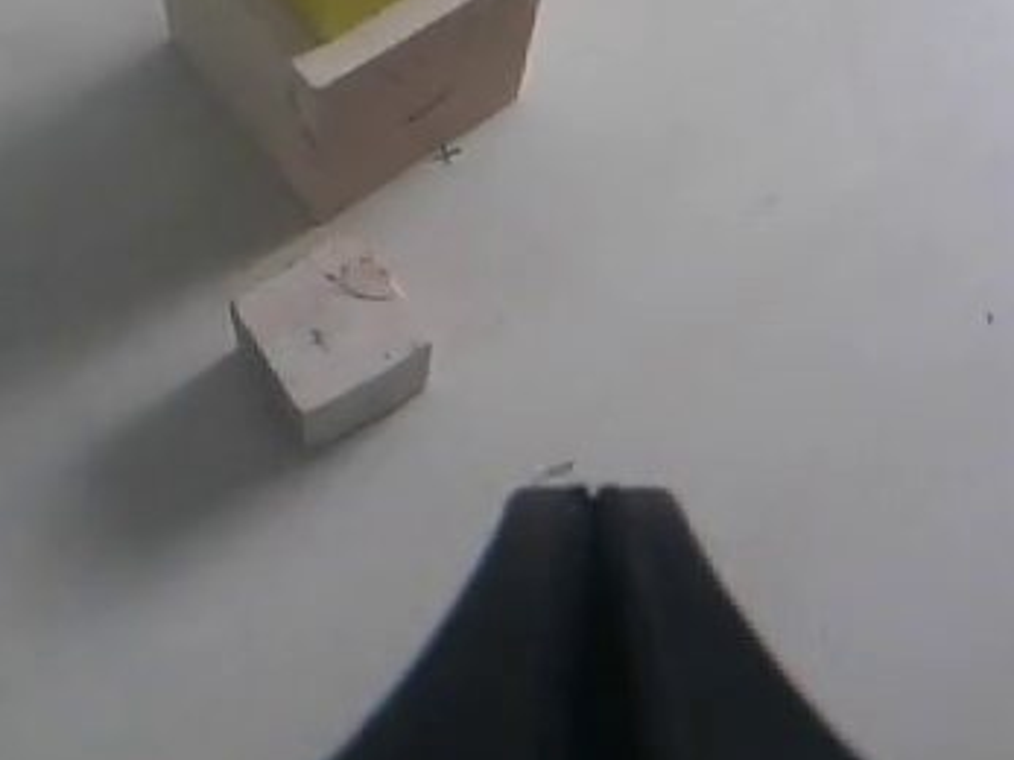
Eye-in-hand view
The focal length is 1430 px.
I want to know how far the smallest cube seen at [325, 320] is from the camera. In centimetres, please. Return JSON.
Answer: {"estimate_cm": 38.2}
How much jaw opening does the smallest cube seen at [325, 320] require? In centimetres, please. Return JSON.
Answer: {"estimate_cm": 4.0}
